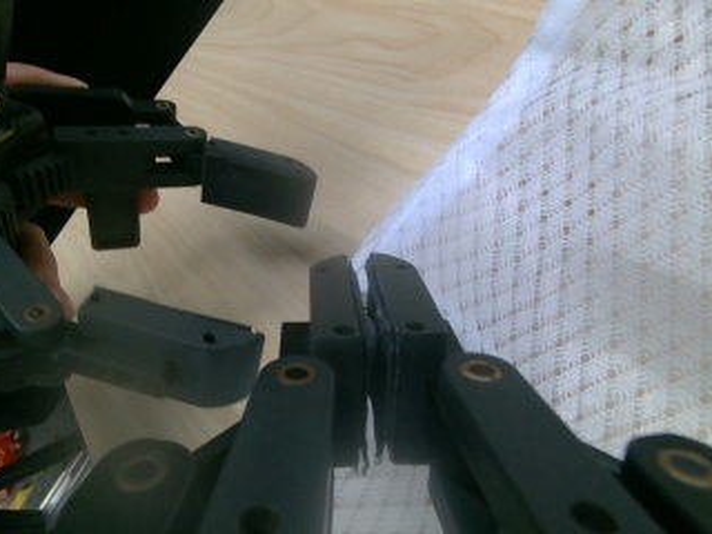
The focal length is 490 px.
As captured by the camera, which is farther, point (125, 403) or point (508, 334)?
point (125, 403)

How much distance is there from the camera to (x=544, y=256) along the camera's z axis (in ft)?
0.475

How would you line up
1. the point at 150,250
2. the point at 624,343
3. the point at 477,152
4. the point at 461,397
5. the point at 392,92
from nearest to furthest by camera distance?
the point at 461,397
the point at 624,343
the point at 477,152
the point at 392,92
the point at 150,250

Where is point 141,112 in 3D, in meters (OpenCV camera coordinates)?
(-0.081, -0.058, 0.176)

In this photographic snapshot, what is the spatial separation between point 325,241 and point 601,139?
101mm

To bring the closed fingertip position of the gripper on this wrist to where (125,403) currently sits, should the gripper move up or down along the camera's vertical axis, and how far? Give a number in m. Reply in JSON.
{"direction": "down", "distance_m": 0.060}

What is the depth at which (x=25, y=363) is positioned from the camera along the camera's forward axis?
97 mm

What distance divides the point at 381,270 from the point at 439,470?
0.124 feet

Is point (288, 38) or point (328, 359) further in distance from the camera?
point (288, 38)

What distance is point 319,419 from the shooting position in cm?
5.9

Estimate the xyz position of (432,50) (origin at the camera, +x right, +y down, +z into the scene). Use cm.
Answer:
(3.2, -9.1, 20.5)

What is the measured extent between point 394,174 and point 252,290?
78 millimetres

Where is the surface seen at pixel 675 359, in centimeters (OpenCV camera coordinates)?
(7.4, 2.2, 11.9)

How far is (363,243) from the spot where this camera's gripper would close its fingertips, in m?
0.073

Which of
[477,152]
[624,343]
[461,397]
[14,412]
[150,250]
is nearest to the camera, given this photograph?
[461,397]

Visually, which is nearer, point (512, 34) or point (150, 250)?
point (512, 34)

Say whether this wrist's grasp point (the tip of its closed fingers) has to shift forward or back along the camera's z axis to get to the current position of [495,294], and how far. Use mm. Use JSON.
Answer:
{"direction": "forward", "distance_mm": 35}

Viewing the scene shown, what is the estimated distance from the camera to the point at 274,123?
247 millimetres

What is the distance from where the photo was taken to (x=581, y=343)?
5.17 inches

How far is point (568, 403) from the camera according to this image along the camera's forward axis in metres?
0.126

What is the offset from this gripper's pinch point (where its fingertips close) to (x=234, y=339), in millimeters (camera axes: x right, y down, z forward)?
(-29, 11, 5)

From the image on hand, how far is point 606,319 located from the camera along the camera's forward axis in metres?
0.130

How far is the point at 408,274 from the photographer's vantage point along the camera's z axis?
0.311 feet

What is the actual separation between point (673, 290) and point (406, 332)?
0.085 m

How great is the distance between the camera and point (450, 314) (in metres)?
0.151
